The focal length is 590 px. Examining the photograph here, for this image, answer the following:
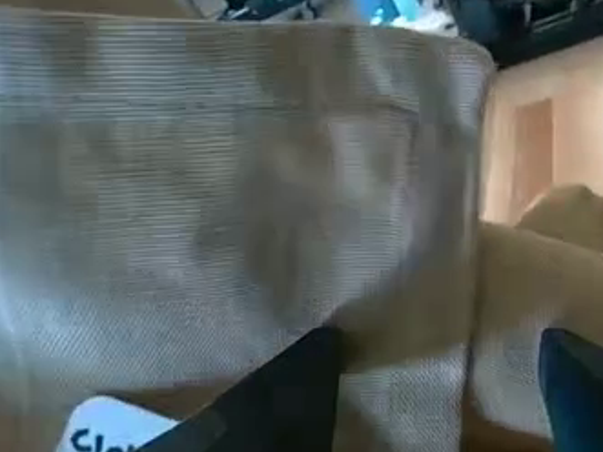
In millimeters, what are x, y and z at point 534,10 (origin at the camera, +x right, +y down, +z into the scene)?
(201, -187, 492)

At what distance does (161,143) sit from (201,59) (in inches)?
0.61

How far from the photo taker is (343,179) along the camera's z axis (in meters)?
0.105

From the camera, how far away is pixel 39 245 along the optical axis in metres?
0.108

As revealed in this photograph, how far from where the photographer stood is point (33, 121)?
0.348ft

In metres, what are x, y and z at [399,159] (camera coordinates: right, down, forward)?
(0.018, -0.012, 0.103)

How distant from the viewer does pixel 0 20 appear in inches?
4.05

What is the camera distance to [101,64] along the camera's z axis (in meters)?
0.103

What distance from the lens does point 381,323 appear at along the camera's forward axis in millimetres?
107

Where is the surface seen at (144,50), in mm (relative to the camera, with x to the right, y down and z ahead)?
(-25, -29, 102)

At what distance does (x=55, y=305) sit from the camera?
109 millimetres

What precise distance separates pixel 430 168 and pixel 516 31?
441 mm

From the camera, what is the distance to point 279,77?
0.103 metres

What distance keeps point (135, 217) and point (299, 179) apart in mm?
29

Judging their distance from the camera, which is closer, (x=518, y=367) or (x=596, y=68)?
(x=518, y=367)

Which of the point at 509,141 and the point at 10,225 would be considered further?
the point at 509,141

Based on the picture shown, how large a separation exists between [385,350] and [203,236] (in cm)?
3.9

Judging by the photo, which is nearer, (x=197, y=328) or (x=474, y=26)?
(x=197, y=328)

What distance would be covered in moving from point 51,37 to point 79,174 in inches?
0.86

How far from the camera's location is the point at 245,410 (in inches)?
2.83

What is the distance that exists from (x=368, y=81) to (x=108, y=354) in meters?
0.067
